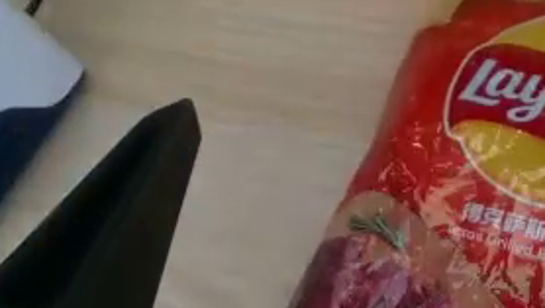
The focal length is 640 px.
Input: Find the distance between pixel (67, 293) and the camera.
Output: 3.2 inches
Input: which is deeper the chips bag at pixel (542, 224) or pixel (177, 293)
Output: Pixel (177, 293)
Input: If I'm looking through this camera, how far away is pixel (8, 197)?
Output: 12.6 inches
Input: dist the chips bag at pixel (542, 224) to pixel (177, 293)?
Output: 6.0 inches
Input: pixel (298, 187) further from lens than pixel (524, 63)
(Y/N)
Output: Y
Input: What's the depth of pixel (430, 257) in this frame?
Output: 7.4 inches
